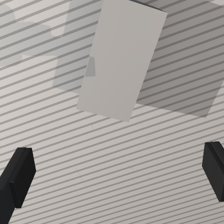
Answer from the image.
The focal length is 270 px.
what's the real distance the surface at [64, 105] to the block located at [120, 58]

around 3.9 inches

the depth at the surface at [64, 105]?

around 11.7 inches

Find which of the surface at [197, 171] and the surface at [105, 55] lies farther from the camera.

the surface at [197, 171]

